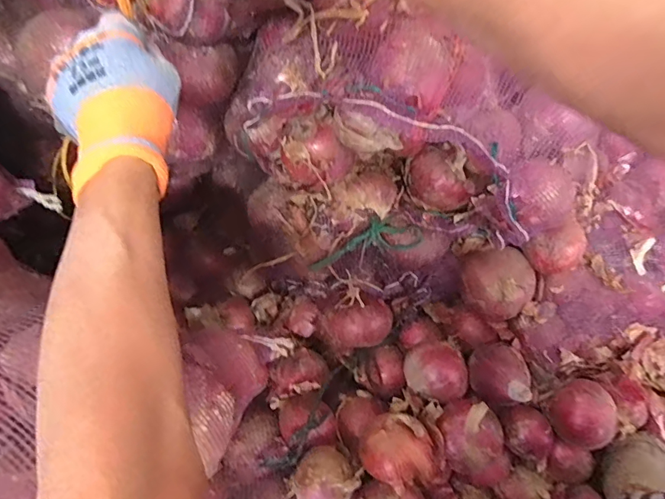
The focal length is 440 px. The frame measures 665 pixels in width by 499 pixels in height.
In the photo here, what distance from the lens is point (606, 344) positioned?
2.047ft

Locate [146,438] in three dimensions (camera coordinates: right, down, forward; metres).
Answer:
(-0.077, 0.078, 0.180)

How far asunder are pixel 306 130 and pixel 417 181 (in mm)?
154

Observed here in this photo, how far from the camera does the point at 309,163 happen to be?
504 mm

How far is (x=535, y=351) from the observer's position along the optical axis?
0.615 m

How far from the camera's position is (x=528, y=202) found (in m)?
0.476

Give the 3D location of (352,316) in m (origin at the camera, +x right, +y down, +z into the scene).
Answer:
(0.027, 0.093, 0.612)

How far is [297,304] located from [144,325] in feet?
1.596

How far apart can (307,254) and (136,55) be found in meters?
0.323

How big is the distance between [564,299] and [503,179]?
24.6cm

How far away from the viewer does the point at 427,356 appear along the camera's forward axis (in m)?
0.593

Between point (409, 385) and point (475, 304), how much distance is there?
14.1 cm

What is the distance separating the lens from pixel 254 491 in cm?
55.0

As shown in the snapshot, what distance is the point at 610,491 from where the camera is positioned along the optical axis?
0.571 meters

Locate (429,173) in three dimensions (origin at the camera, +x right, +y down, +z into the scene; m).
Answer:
(0.118, -0.093, 0.547)

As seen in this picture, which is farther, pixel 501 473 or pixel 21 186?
pixel 501 473

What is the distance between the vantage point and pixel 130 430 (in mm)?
176

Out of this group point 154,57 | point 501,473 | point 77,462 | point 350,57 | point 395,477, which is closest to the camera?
point 77,462

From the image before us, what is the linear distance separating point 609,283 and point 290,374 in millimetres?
461

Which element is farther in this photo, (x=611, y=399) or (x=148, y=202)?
(x=611, y=399)

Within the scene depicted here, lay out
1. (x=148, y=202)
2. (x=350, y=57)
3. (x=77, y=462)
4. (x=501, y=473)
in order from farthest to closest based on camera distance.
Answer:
(x=501, y=473), (x=350, y=57), (x=148, y=202), (x=77, y=462)

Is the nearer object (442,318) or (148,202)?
(148,202)

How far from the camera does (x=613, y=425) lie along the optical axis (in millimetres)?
548
